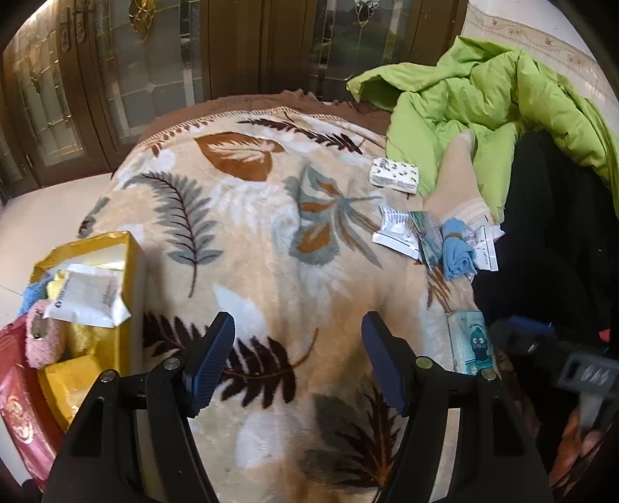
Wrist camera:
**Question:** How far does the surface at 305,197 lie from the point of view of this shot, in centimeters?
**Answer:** roughly 28.6 cm

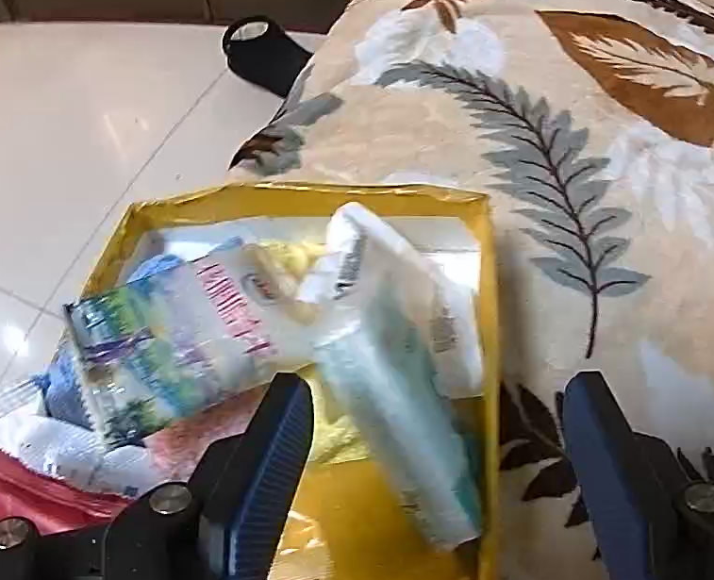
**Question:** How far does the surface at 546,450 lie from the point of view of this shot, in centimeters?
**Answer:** roughly 22.8 cm

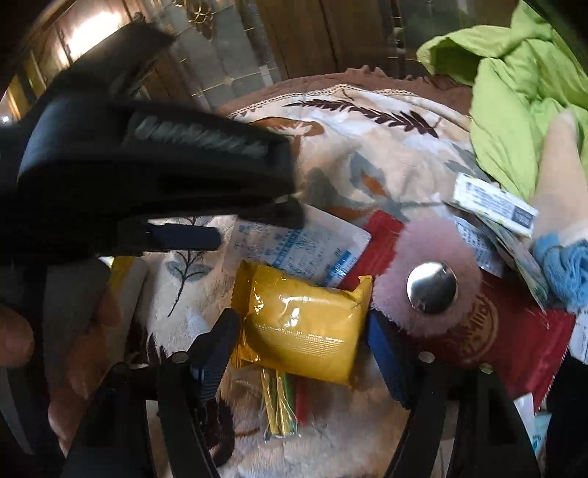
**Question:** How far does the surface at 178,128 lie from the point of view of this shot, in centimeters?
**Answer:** roughly 3.5 cm

